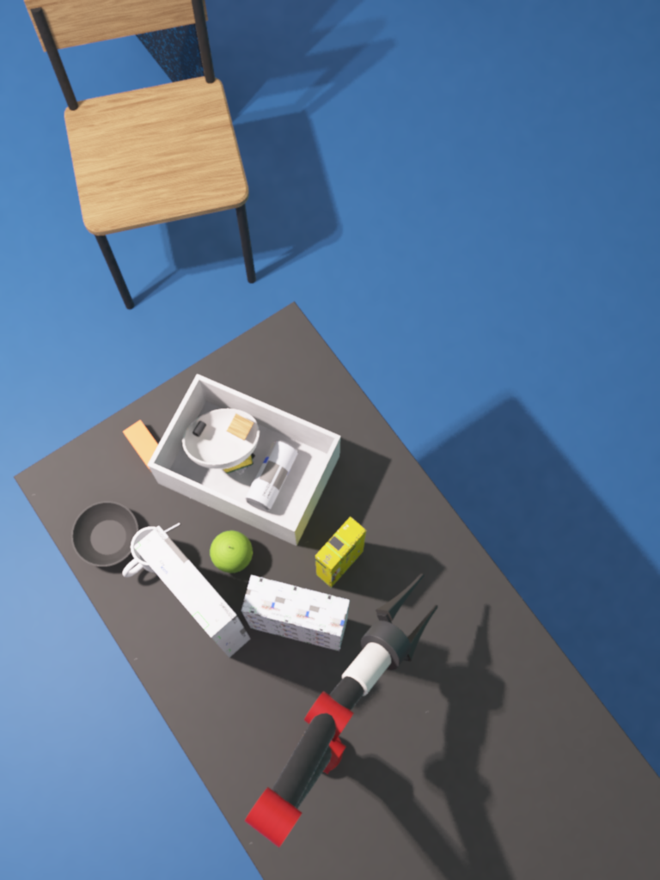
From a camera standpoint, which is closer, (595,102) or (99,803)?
(99,803)

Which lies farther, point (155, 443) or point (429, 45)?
point (429, 45)

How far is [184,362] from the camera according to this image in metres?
2.876

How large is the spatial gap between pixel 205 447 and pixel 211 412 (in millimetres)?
68

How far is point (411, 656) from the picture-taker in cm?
164.0

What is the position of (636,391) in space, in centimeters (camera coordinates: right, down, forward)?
(90.8, -14.4, 284.8)

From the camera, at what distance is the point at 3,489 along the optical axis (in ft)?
9.011

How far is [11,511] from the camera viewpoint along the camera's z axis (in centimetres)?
272.5

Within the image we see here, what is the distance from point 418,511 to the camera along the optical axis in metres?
1.871

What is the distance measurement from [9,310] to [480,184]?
5.017 ft

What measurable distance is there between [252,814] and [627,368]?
2.001m

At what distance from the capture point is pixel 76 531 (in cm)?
183.0

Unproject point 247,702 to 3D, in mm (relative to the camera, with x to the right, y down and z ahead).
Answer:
(-151, 479, 1754)

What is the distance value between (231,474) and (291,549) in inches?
7.54

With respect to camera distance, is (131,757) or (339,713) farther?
(131,757)

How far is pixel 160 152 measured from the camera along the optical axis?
2.574 metres

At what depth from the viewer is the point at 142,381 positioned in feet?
9.366
